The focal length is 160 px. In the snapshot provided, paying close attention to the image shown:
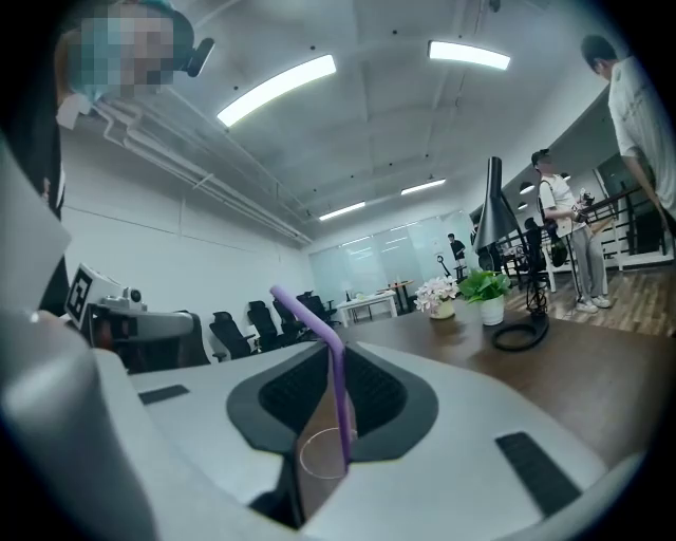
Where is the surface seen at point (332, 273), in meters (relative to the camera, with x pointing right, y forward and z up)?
(-0.190, 4.967, -0.178)

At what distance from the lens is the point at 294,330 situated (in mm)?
3047

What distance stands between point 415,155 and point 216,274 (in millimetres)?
5125

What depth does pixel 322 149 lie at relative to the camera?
2.806 metres

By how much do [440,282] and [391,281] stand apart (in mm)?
3953

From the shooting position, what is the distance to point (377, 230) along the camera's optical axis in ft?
15.463

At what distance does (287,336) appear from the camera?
3.024 meters

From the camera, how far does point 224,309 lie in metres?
2.092

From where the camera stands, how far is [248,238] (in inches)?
121.76

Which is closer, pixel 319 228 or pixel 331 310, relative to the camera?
pixel 331 310

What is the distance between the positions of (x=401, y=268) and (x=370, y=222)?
170.8 centimetres

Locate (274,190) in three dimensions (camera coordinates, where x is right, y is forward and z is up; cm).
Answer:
(-155.0, 349.5, 185.7)

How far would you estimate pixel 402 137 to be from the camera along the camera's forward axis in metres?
2.815

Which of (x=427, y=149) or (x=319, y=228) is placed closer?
(x=427, y=149)

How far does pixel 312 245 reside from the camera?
520.6 cm

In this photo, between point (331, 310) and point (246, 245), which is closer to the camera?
point (246, 245)

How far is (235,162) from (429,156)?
4694 millimetres
